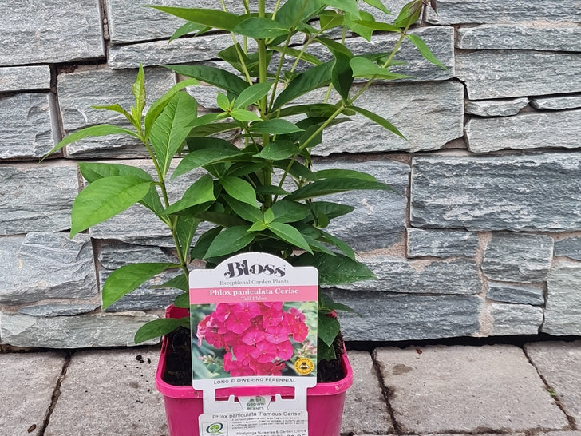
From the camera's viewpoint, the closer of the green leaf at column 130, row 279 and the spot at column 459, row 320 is the green leaf at column 130, row 279.
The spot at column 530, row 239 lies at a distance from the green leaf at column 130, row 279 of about 55 cm.
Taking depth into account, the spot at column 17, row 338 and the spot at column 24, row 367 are 4 cm apart.
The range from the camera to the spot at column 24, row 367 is 121 cm.
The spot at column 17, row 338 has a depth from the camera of 123 cm.
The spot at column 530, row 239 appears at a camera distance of 120 cm.
